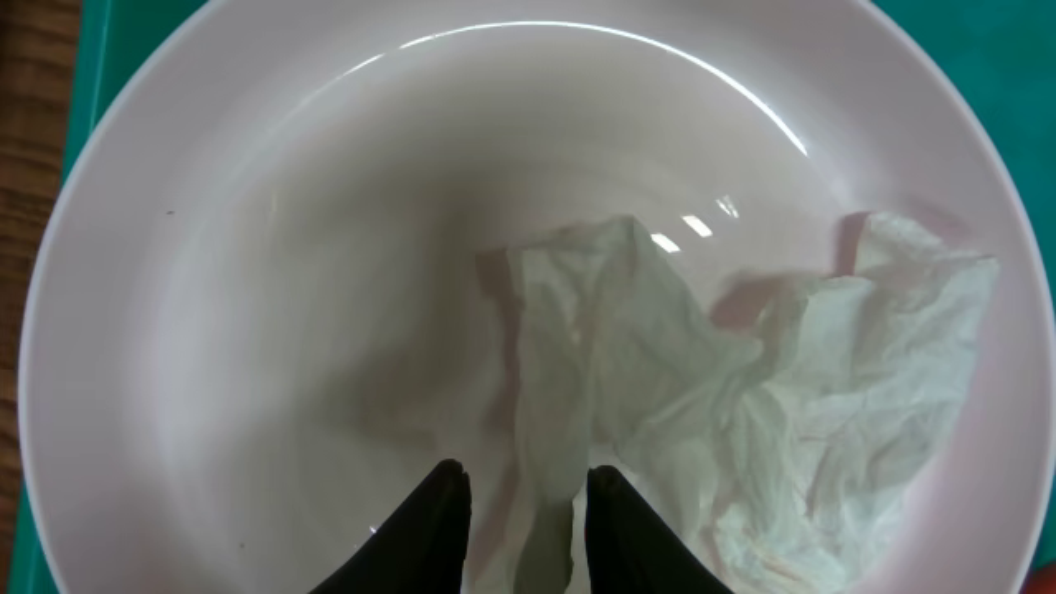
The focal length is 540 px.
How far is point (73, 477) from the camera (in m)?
0.101
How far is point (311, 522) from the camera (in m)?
0.118
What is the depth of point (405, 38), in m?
0.102
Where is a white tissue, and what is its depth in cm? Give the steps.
Location: (771, 428)
Edge pixels: (519, 402), (961, 405)
Span in the image = √((961 − 519)² + (405 − 402)²) = 442 px
Real span ≈ 8.3 cm
Depth = focal length × real span ÷ span in the image = 540 × 8.3 ÷ 442 = 10.1 cm
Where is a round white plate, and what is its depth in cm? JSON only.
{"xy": [342, 141], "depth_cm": 10.7}
